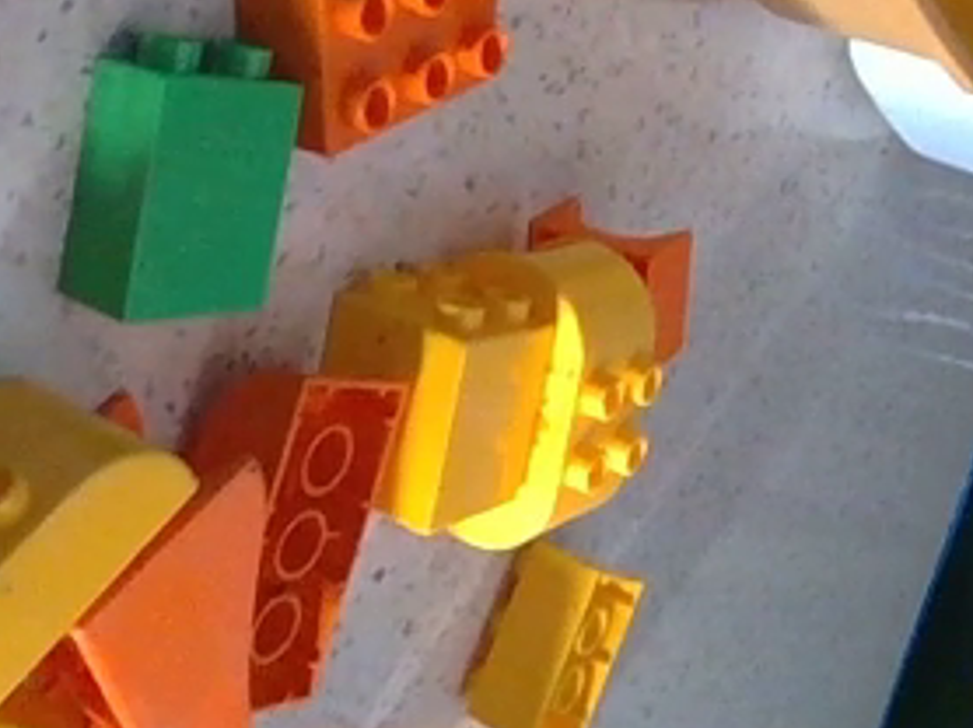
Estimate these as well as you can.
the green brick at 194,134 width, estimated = 3.3 cm
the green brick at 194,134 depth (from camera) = 20.4 cm
